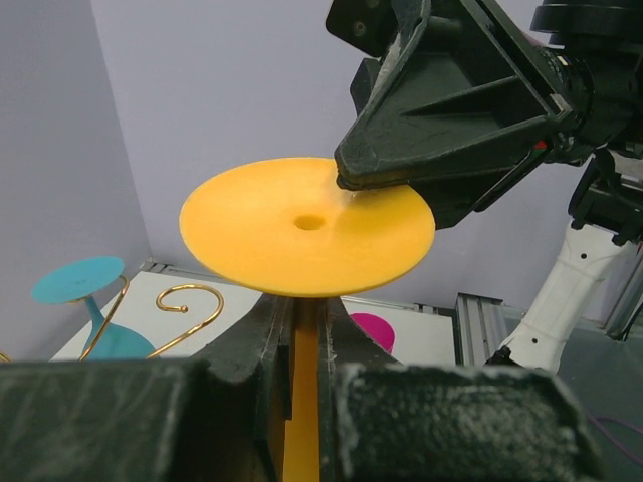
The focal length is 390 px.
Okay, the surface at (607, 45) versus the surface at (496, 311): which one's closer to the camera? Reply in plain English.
Going with the surface at (607, 45).
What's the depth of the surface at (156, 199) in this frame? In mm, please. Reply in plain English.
Somewhere near 884 millimeters.
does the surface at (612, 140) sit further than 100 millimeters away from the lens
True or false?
true
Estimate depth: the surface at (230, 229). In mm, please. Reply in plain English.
The depth is 119 millimeters.
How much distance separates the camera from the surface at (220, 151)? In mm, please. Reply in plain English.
Roughly 789 millimeters from the viewpoint.
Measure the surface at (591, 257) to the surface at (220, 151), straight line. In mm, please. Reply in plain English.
I get 653 millimeters.
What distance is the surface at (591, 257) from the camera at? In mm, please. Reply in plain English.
It's 459 millimeters away.
